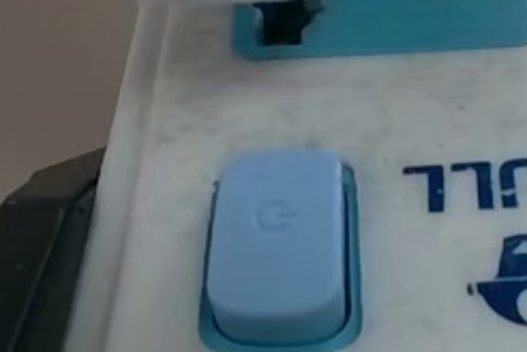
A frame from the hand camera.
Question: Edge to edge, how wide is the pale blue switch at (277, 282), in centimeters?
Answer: Approx. 1.1 cm.

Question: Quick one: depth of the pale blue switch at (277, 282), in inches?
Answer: Approx. 2.5 in.

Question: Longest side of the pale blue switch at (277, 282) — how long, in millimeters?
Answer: Approx. 16 mm.

